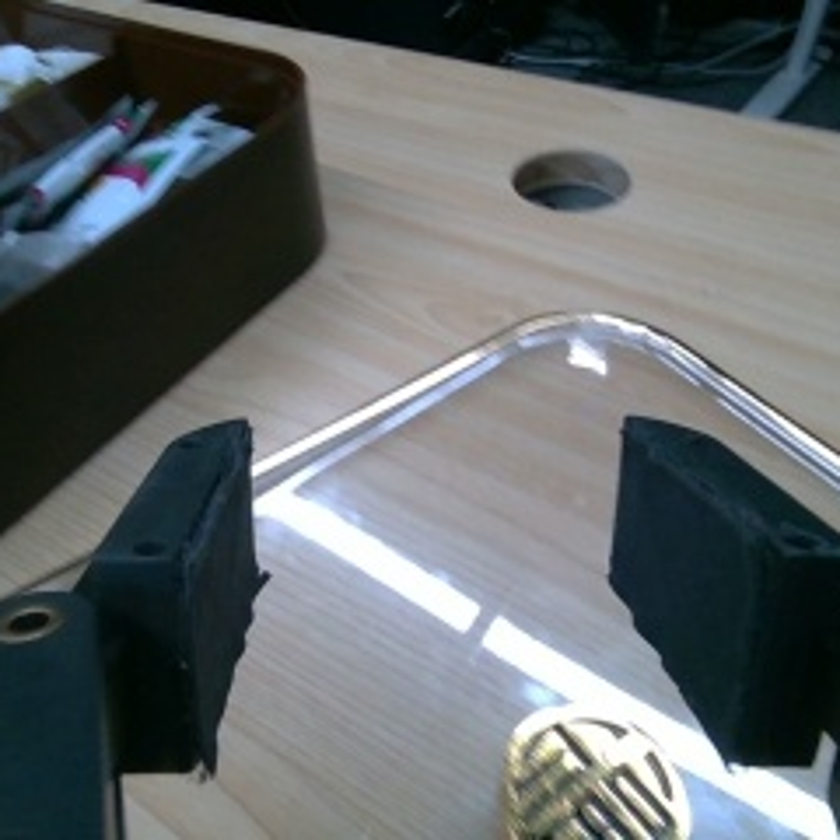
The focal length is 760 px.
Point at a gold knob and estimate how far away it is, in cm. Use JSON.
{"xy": [596, 775], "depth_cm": 14.3}
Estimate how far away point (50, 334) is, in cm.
20.9
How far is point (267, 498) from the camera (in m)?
0.227
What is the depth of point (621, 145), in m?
0.343
